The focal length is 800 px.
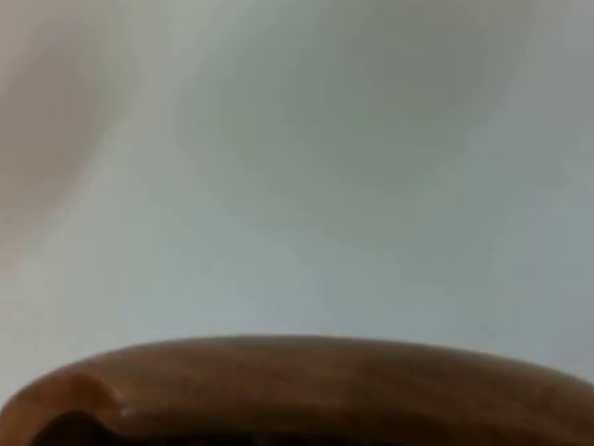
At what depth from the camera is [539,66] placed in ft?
1.065

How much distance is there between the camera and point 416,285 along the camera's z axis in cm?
32.8

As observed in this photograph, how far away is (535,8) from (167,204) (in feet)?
0.535

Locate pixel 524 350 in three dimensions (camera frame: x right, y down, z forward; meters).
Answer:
(0.094, 0.052, 0.330)

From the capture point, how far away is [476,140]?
1.068ft

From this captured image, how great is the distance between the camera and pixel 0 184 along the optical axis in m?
0.321

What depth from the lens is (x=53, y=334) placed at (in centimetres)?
32.5

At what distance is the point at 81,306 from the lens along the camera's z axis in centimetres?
32.5

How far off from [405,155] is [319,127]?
3.6 cm

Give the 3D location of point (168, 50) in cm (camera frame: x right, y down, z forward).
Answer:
(-5.0, -6.7, 32.0)

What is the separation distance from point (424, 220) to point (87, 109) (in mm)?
140

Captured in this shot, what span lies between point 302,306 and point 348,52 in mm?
102

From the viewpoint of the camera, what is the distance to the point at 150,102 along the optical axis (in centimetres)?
32.1

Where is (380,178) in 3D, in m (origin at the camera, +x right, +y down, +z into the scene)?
(0.033, -0.018, 0.325)

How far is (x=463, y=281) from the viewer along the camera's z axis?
328mm

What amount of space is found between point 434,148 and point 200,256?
103 millimetres

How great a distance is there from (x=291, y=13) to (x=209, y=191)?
0.248 feet

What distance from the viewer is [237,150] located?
12.72 inches
